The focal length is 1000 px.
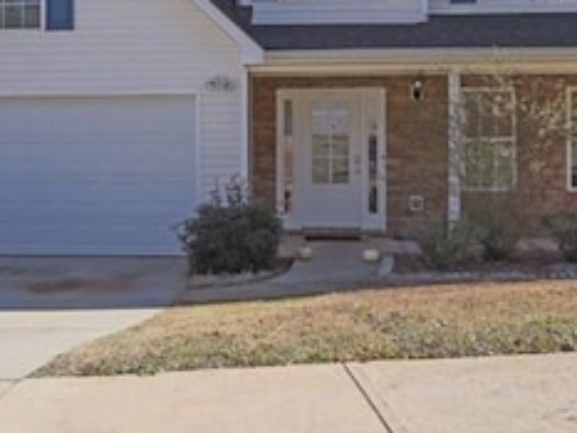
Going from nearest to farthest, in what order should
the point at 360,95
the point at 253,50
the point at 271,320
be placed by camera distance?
the point at 271,320 < the point at 253,50 < the point at 360,95

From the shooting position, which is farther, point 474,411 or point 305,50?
point 305,50

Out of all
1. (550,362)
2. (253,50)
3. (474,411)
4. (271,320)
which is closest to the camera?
(474,411)

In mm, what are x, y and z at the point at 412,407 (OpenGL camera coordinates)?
(650, -1002, -5432)

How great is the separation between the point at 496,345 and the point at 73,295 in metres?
5.28

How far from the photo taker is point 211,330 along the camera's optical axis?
304 inches

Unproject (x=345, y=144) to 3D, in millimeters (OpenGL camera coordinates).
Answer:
(886, 1142, -15721)

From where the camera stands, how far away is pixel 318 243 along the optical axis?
48.6ft

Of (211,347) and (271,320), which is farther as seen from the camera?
(271,320)

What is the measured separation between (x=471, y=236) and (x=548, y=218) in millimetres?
1181

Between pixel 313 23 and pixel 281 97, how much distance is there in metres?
1.39

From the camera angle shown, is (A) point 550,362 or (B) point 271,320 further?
(B) point 271,320

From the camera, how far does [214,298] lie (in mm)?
10189

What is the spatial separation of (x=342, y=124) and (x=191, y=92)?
9.84 ft

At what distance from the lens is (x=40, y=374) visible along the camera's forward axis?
6.33m

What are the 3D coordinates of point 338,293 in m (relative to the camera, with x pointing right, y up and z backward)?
(0.48, -0.74, -9.89)

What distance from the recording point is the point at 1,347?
739 cm

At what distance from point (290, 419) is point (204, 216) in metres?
6.63

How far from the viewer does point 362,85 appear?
50.7ft

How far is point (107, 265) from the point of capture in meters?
13.1

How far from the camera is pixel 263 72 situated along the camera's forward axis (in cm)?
1502

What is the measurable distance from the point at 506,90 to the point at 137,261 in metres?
5.37

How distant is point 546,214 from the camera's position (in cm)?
1333
